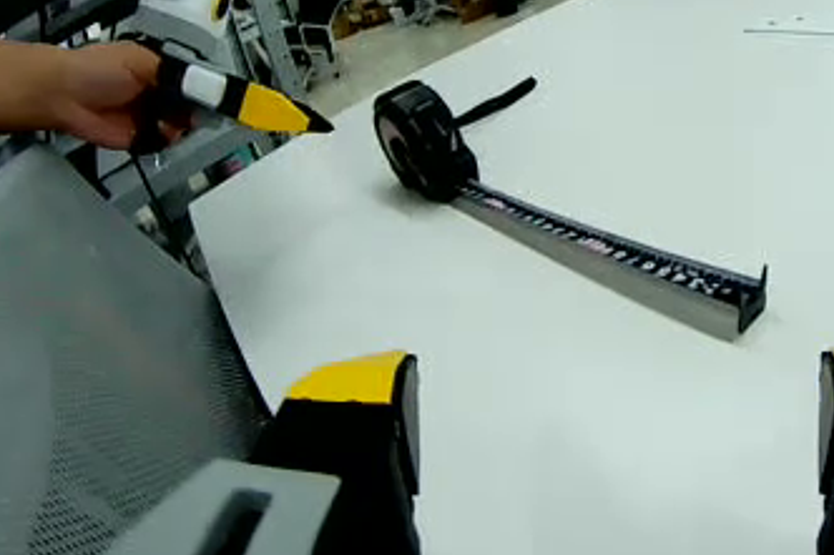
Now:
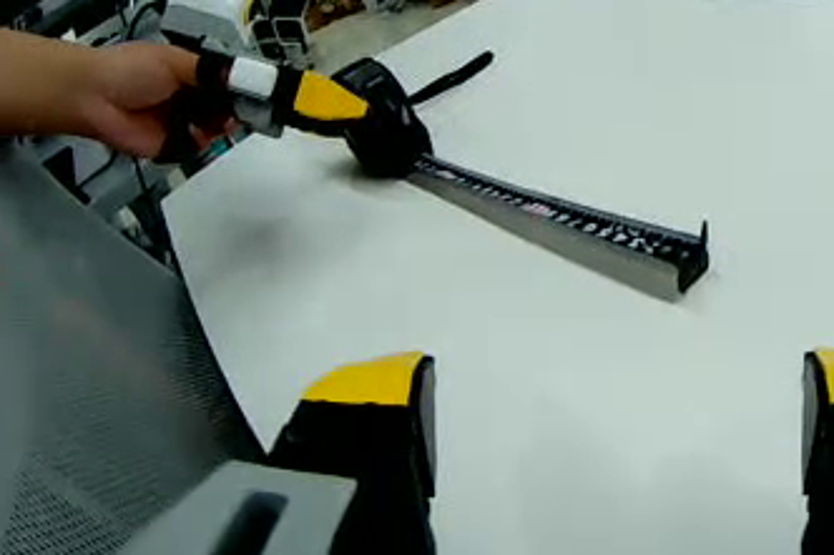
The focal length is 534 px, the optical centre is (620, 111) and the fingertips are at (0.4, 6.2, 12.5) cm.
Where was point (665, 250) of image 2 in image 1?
[725, 292]
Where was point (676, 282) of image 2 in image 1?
[737, 324]
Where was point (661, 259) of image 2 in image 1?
[722, 301]
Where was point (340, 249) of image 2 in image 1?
[380, 270]
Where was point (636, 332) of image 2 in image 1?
[694, 371]
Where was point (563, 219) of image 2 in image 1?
[620, 256]
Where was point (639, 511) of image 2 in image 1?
[661, 533]
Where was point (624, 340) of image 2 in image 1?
[682, 378]
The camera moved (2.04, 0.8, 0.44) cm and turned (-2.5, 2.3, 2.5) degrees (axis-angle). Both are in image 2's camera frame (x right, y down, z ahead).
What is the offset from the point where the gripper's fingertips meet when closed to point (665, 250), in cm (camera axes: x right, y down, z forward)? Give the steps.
Same point in image 1: (725, 292)
Lens distortion: too large to triangulate
Depth by eye ≈ 22.7 cm
Right of the camera ≈ 2.0 cm
Down from the camera ≈ 6.1 cm
Offset = (right, down, depth) - fingertips = (2.0, 6.1, 22.7) - (0.4, 6.2, 12.5) = (1.6, -0.1, 10.2) cm
Between the fingers? no
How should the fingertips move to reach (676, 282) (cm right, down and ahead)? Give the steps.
Same point in image 1: (737, 324)
Lens distortion: too large to triangulate
Depth by eye ≈ 21.5 cm
Right of the camera ≈ 2.4 cm
Down from the camera ≈ 7.2 cm
Offset = (right, down, depth) - fingertips = (2.4, 7.2, 21.5) - (0.4, 6.2, 12.5) = (2.0, 1.0, 9.0) cm
Between the fingers? no
